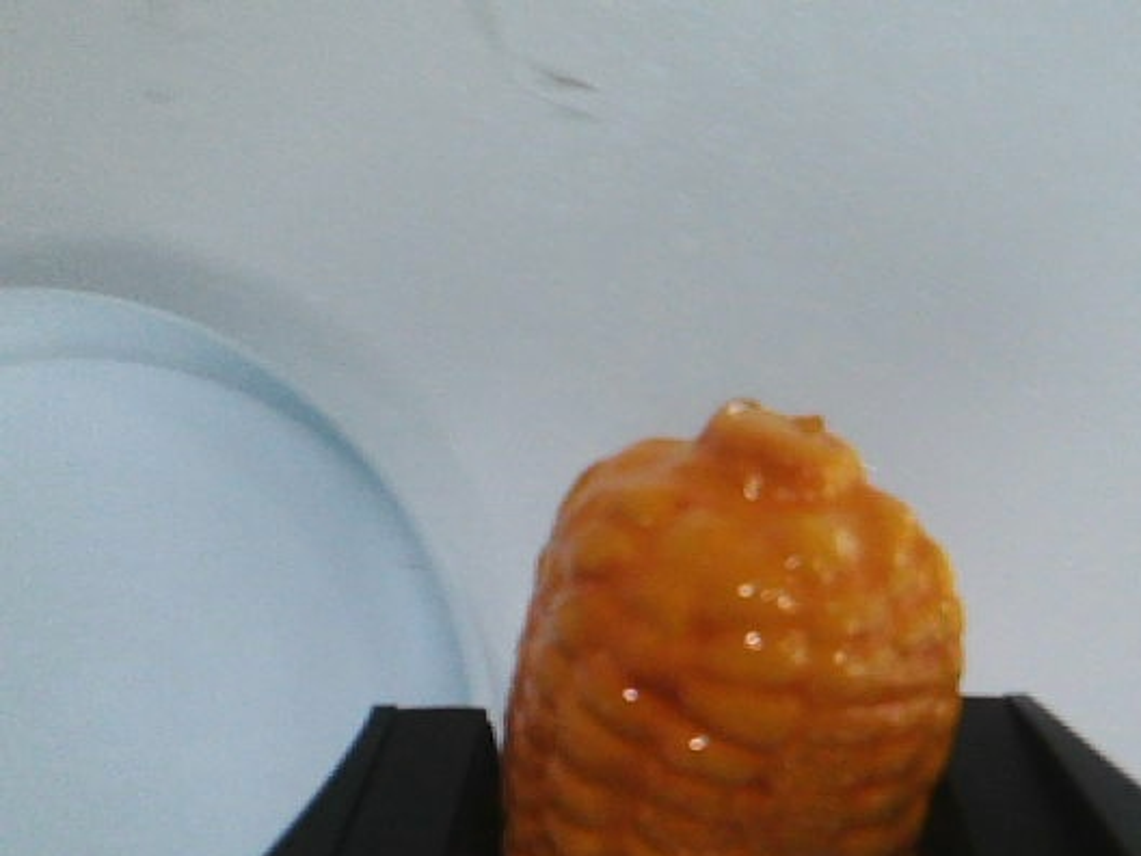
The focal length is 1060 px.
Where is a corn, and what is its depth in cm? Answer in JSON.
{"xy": [737, 701], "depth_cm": 8.9}
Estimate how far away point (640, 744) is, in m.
0.091
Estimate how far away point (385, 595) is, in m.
0.233
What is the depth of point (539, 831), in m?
0.098
